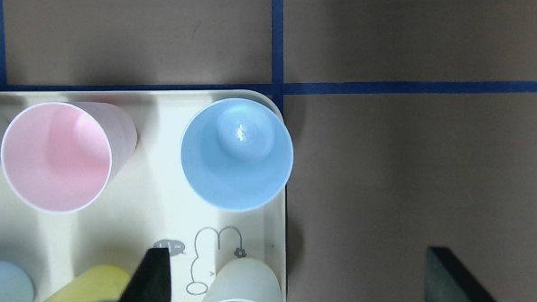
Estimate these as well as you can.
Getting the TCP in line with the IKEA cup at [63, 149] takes 176mm left and 3mm up.
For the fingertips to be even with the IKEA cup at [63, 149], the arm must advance 171mm.
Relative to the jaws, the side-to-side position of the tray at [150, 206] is 120mm left.
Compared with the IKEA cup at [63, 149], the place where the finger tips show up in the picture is lower.
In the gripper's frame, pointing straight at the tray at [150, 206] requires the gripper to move down.
